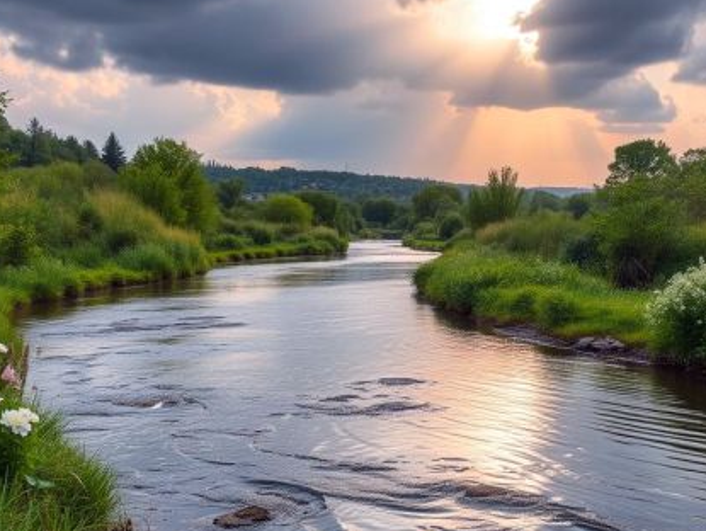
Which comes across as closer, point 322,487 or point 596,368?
point 322,487

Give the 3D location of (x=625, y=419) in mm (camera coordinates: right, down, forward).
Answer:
(4201, 2373, 13375)

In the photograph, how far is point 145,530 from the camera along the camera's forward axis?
319 inches

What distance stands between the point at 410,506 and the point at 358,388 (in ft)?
21.1

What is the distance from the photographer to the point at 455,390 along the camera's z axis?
15554 mm

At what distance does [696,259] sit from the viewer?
27.5 meters

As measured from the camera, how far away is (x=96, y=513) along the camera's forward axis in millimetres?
7386

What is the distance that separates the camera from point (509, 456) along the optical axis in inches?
438

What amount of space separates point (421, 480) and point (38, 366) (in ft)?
32.6

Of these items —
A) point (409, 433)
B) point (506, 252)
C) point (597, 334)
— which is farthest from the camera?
point (506, 252)

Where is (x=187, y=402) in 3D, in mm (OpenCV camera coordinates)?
(-2739, 2269, 14130)

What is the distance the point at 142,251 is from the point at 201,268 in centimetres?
828

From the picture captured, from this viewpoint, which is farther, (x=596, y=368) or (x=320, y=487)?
(x=596, y=368)

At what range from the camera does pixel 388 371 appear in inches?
687

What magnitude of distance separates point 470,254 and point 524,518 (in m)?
30.2

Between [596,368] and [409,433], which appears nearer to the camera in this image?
[409,433]

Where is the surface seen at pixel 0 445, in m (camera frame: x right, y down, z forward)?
(-2.62, 1.33, 6.31)

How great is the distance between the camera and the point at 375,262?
66.3 metres

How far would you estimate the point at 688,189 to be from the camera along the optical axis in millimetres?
32954

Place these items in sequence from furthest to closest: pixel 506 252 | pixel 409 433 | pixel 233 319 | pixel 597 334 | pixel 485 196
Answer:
pixel 485 196
pixel 506 252
pixel 233 319
pixel 597 334
pixel 409 433

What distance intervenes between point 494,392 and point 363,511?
274 inches

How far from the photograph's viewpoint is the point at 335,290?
3882 cm

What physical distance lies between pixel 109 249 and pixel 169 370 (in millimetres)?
30178
